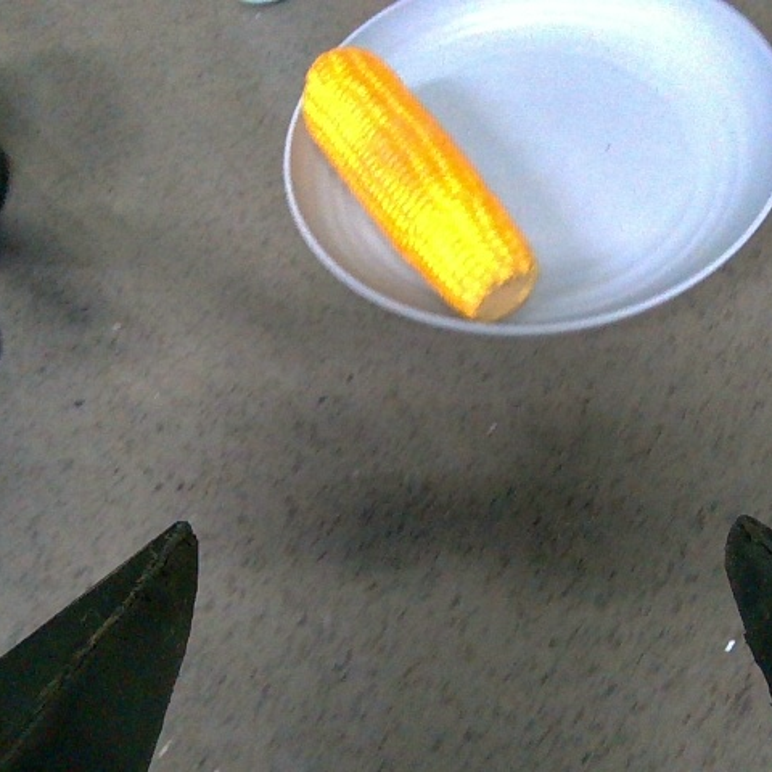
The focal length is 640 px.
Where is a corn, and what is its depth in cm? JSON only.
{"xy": [391, 151], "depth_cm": 26.3}
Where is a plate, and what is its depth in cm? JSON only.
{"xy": [626, 124], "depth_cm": 30.7}
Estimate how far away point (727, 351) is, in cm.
25.6
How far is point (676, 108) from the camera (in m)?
0.305
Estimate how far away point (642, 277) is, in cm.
26.8
